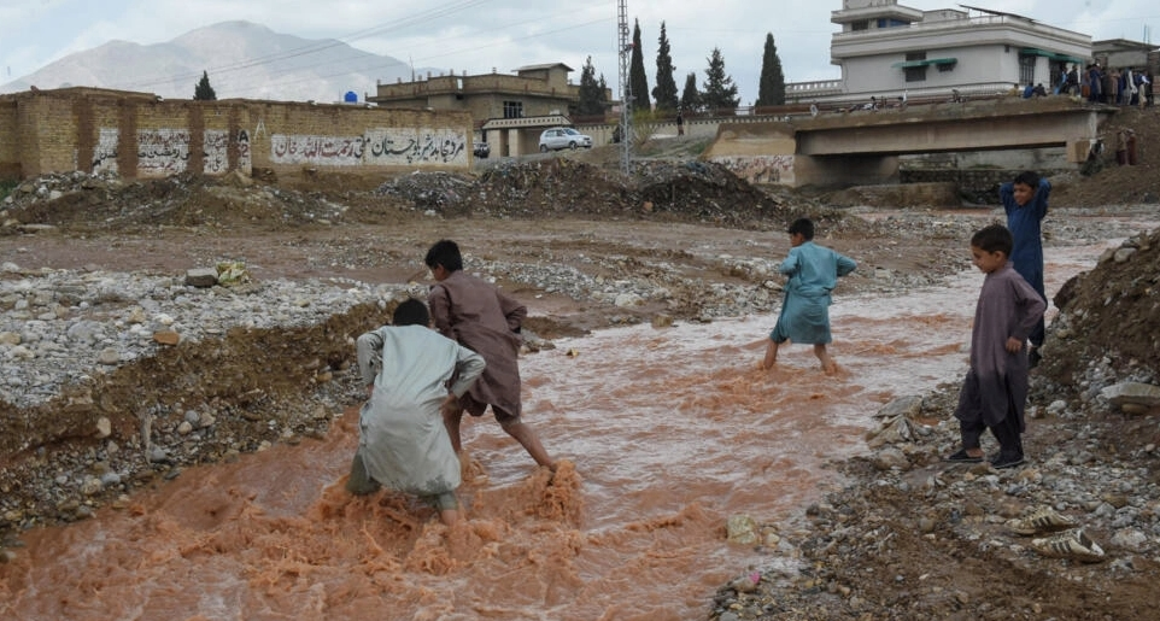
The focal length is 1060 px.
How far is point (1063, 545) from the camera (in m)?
4.453
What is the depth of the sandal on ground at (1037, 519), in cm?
475.0
